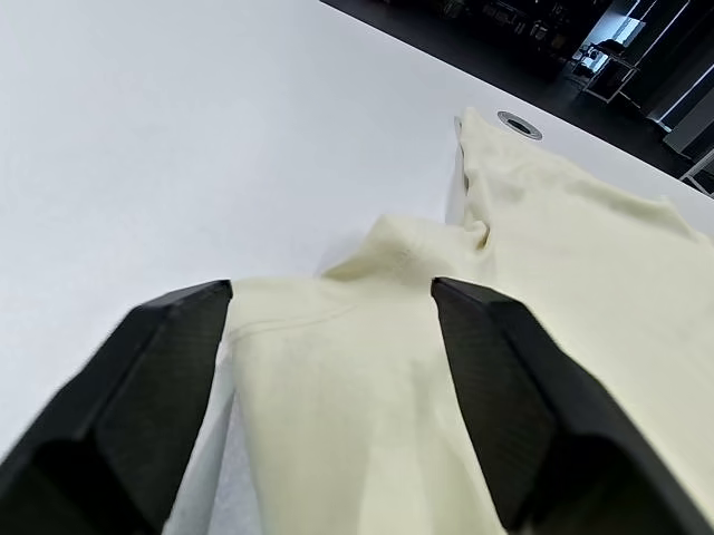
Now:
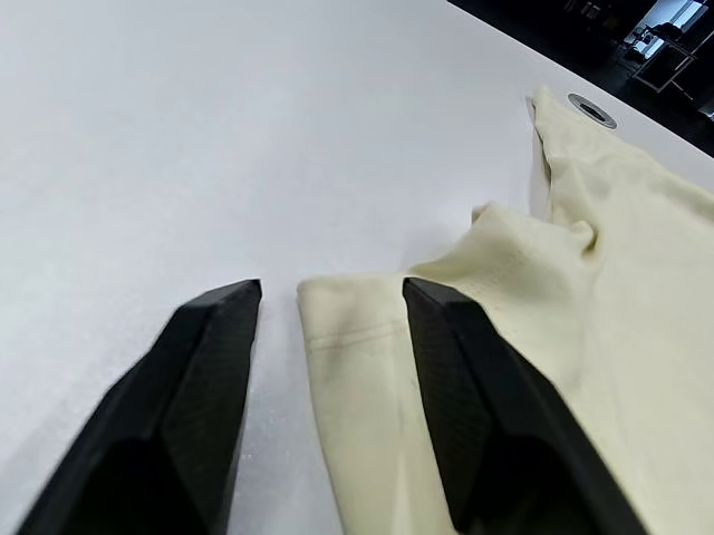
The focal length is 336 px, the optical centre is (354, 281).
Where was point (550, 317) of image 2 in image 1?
hidden
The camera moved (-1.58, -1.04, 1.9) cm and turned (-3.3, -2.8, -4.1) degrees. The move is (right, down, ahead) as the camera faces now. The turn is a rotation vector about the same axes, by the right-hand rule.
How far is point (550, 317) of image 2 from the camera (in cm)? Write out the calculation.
Same point in image 1: hidden, so can't triangulate
Estimated depth ≈ 13.1 cm
